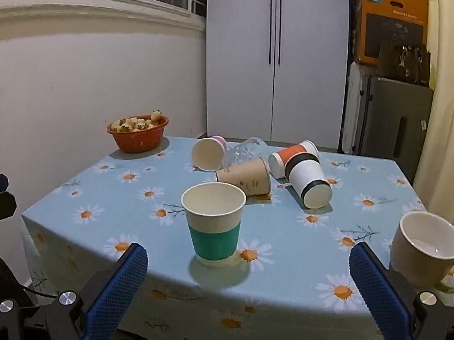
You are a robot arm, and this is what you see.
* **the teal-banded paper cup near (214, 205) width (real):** 6.0 centimeters.
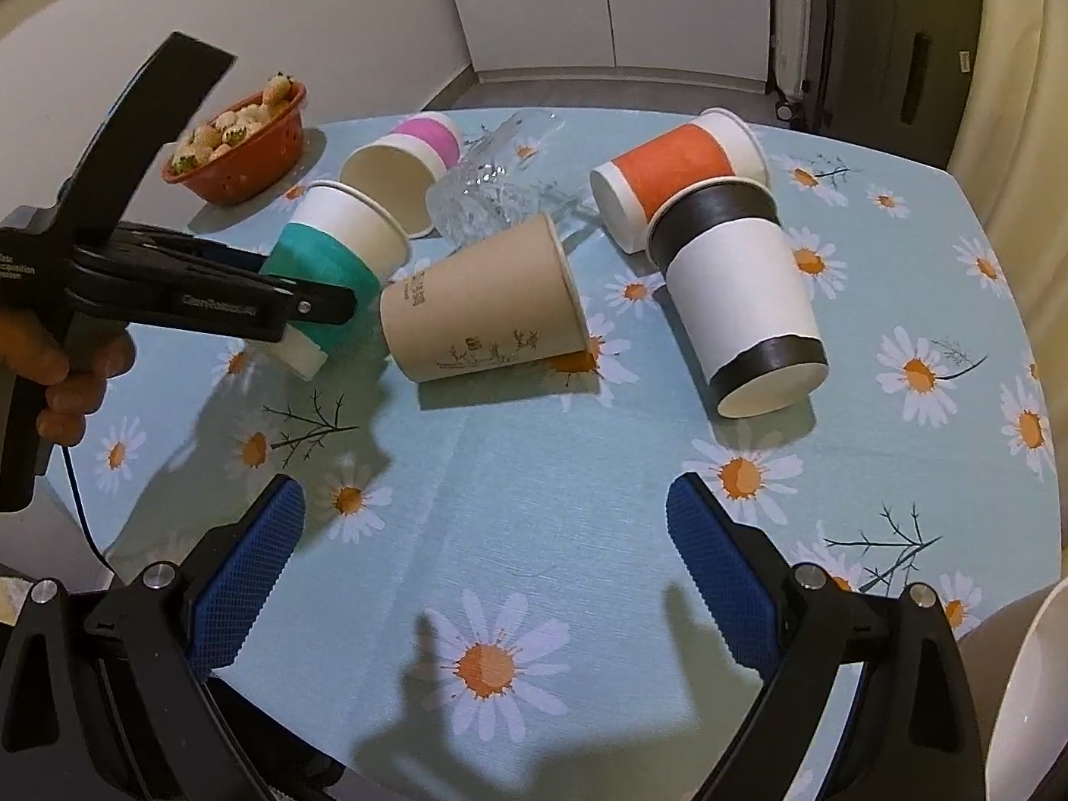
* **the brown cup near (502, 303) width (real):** 5.6 centimeters.
